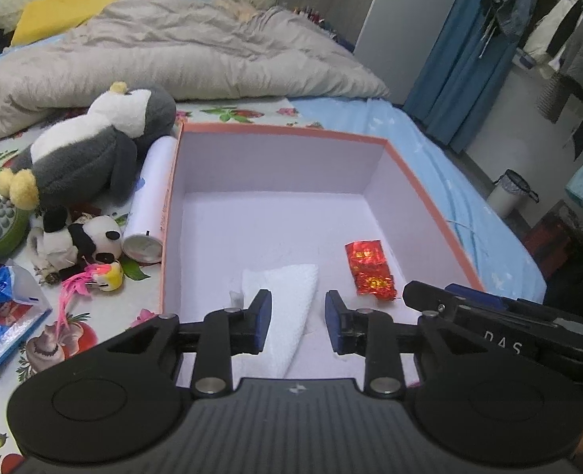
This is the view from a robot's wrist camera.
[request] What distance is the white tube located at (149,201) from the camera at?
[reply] Close to 33.1 centimeters.
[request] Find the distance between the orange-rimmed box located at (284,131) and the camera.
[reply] I'd say 38.4 centimeters.
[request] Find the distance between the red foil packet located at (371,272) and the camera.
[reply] Depth: 38.0 centimeters.
